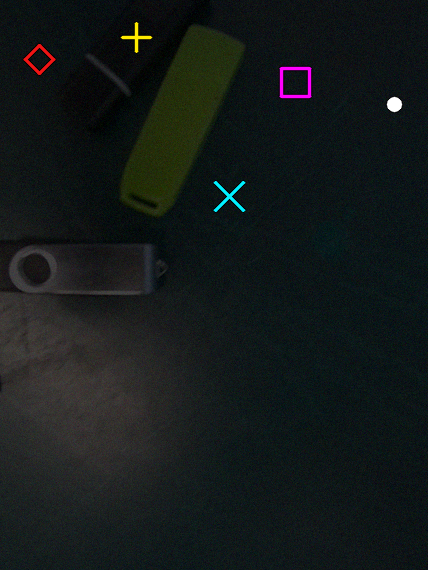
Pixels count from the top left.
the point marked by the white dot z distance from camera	11.2 centimetres.
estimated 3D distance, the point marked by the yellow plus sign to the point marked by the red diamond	3.6 centimetres.
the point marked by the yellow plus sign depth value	11.0 centimetres.
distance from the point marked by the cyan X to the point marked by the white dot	5.5 centimetres.
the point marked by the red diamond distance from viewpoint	12.0 centimetres.
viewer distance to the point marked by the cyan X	11.8 centimetres.
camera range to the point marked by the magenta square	11.4 centimetres.
